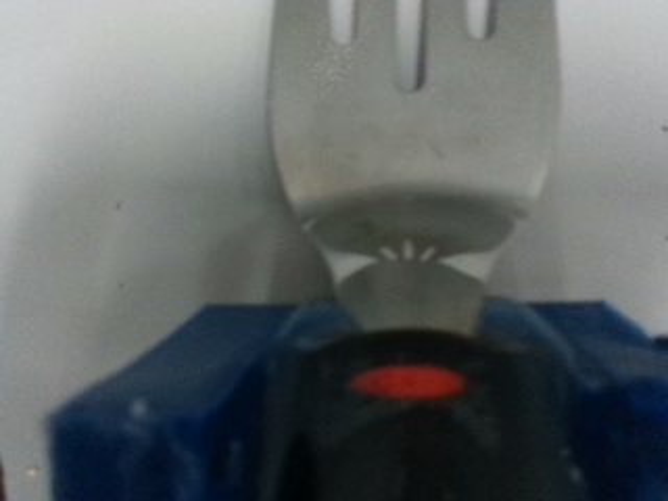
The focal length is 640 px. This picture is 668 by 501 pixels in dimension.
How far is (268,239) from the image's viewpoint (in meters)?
0.093

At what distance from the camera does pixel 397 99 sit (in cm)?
9.0

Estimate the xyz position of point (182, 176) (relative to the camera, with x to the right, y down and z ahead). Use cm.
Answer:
(-2.4, -1.1, 9.6)

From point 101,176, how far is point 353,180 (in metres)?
0.039

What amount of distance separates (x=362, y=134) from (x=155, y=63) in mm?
36

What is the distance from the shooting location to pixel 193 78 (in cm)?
9.9

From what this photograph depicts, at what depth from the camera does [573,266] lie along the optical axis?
3.52 inches

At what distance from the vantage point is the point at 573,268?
8.9 cm

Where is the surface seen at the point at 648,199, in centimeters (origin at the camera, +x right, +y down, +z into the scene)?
(4.3, -0.7, 9.1)

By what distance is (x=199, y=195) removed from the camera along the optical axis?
96 mm

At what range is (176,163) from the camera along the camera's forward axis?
9.7cm

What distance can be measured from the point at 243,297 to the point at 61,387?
29mm

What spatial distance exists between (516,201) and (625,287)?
0.019 m

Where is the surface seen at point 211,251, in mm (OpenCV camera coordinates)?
(-20, 0, 94)

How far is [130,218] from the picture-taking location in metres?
0.096

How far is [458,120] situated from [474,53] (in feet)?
0.035

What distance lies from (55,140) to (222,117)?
26 millimetres

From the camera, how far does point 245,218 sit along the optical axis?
9.4 cm
